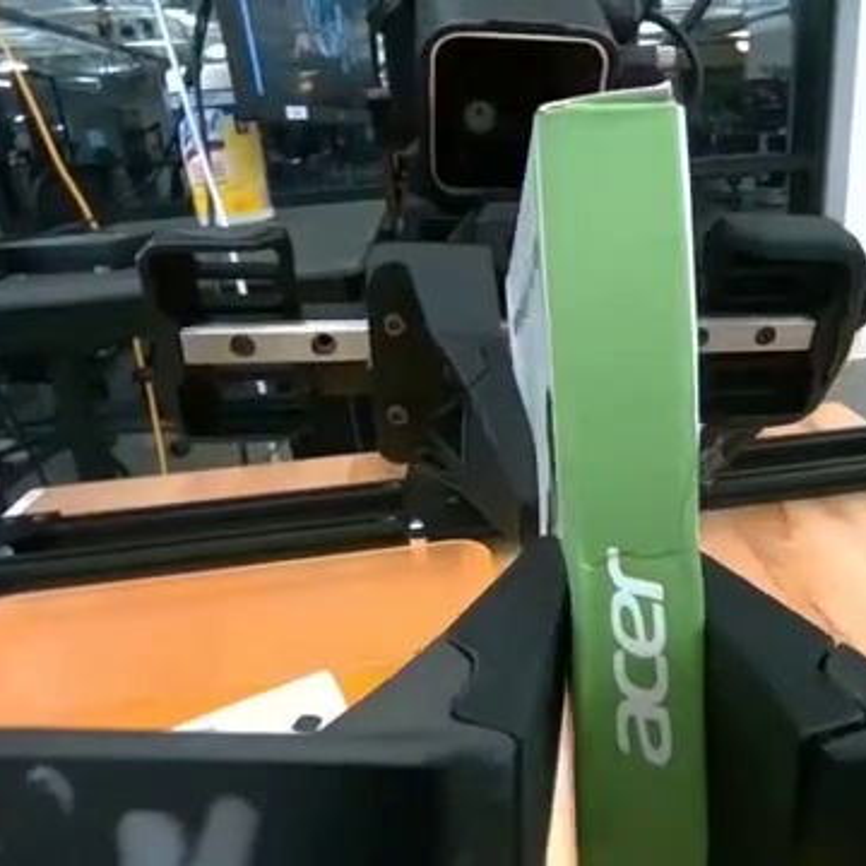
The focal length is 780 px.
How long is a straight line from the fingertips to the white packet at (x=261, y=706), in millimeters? 319
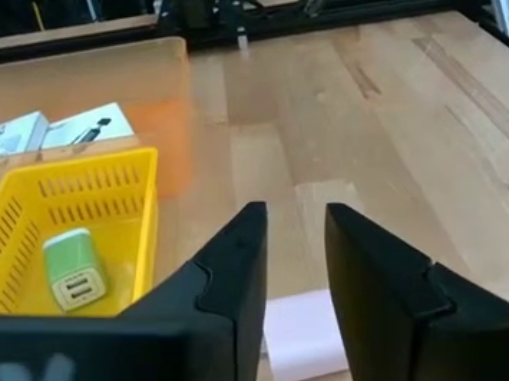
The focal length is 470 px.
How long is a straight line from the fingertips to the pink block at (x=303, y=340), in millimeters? 142
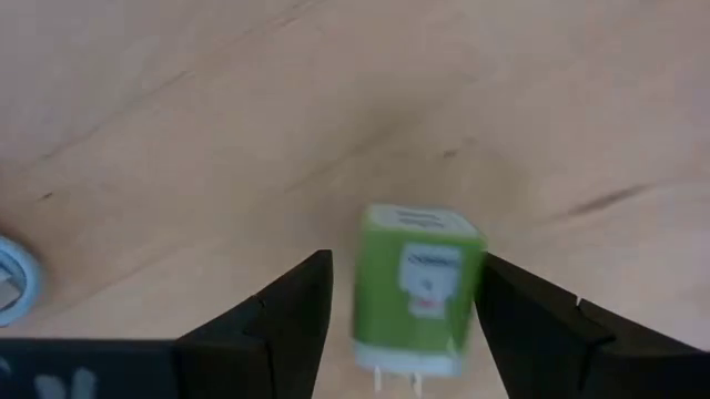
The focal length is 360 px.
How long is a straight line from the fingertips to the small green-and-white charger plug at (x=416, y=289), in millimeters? 27
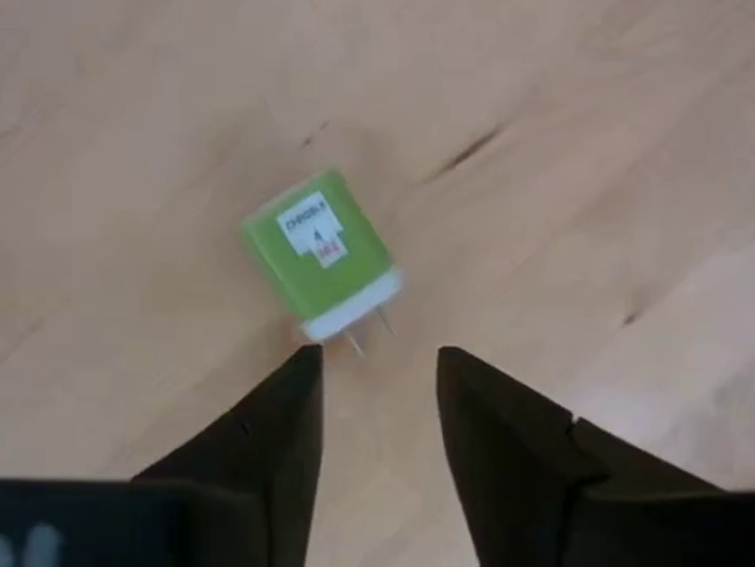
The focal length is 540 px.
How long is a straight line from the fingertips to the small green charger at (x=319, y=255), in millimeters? 34
